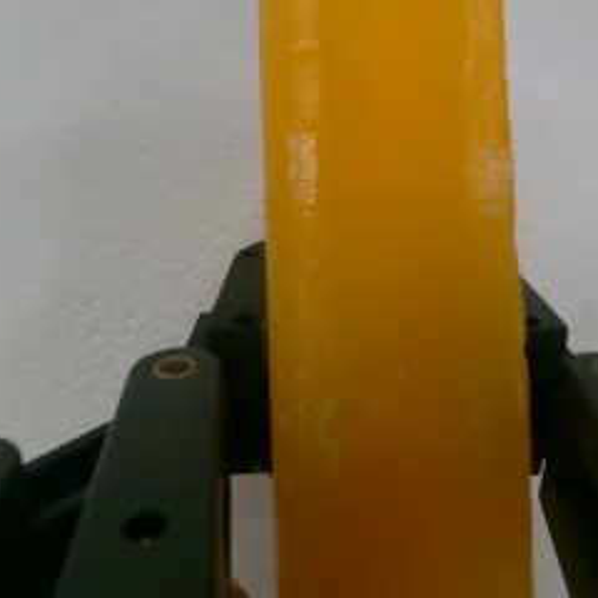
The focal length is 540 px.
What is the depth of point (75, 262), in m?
0.126
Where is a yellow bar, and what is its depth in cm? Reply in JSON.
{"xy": [399, 370], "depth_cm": 7.1}
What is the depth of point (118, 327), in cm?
12.5
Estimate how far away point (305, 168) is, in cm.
7.3
